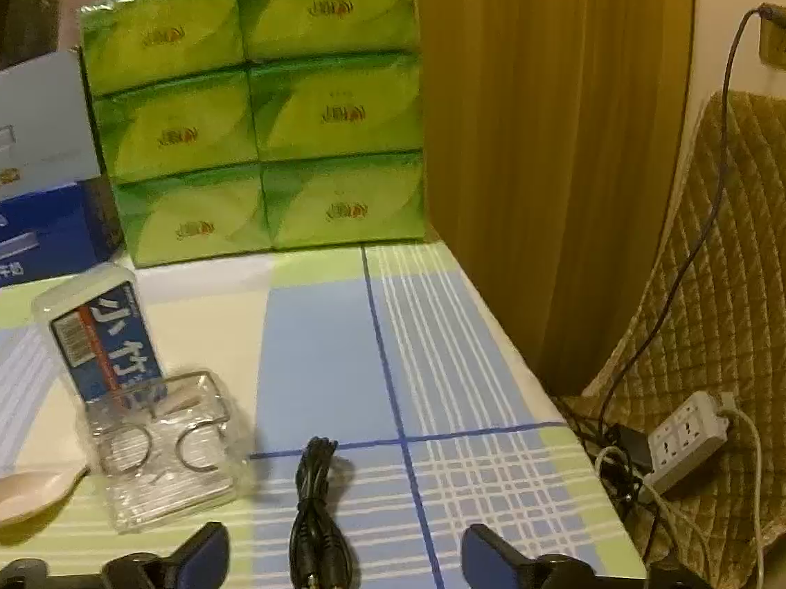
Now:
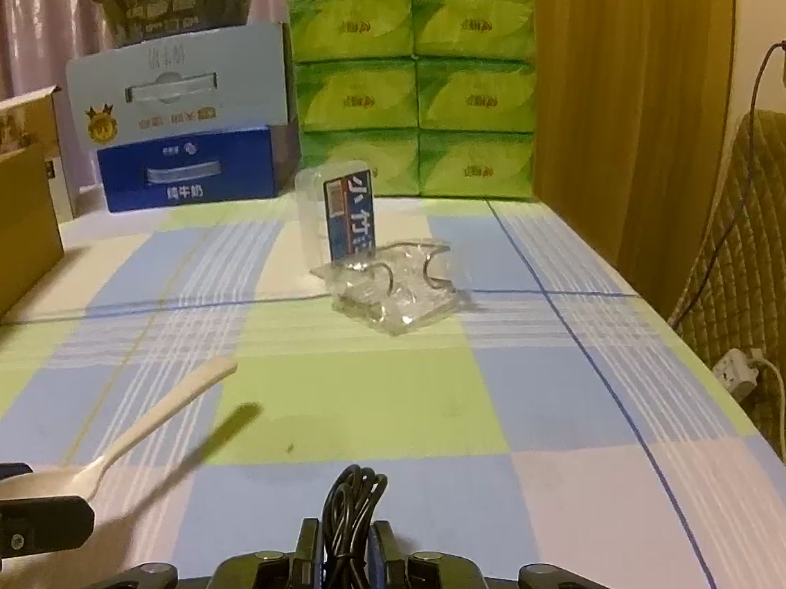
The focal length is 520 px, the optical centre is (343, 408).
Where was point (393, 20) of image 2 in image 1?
[213, 19]
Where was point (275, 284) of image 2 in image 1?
[38, 450]
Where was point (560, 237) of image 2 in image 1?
[453, 307]
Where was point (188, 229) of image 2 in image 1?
out of view
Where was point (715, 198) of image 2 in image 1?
[673, 195]
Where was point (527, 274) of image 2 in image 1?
[383, 401]
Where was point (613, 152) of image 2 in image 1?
[546, 150]
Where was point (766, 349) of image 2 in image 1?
[739, 392]
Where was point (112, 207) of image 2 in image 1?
out of view
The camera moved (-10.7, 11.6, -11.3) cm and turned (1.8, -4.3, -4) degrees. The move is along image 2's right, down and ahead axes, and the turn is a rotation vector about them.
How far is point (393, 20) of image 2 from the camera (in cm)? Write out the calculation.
In image 1: (213, 19)
Lens distortion: too large to triangulate
Depth ≈ 42.9 cm
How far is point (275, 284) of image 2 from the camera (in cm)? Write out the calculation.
In image 1: (38, 450)
Lens distortion: too large to triangulate
Depth ≈ 39.4 cm
